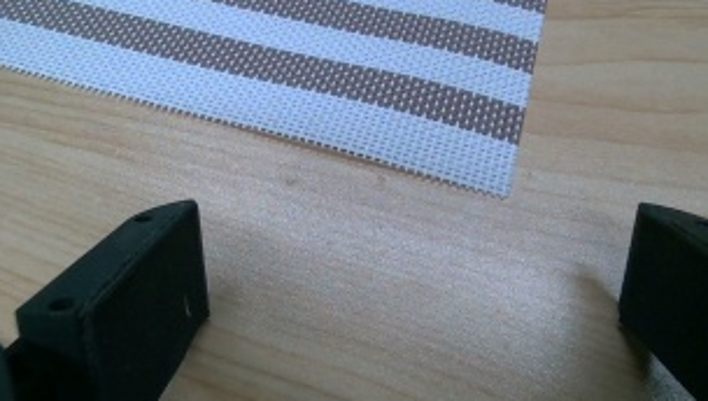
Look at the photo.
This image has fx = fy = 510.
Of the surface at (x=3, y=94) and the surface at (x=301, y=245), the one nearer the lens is the surface at (x=301, y=245).
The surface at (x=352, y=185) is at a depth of 11 cm.
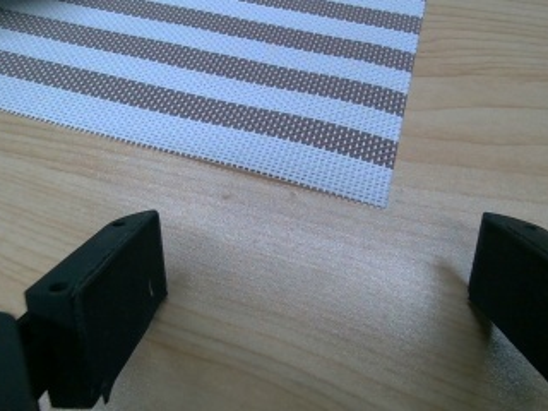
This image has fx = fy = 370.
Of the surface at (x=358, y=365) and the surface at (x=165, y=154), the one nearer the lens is the surface at (x=358, y=365).
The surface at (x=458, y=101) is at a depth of 13 cm.
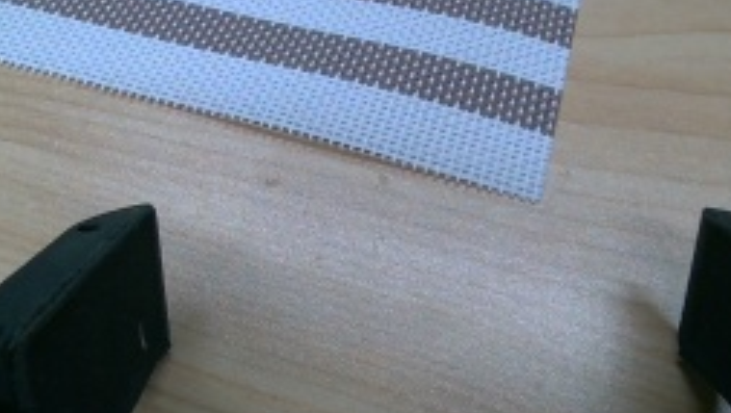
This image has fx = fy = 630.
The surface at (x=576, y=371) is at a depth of 10 cm.
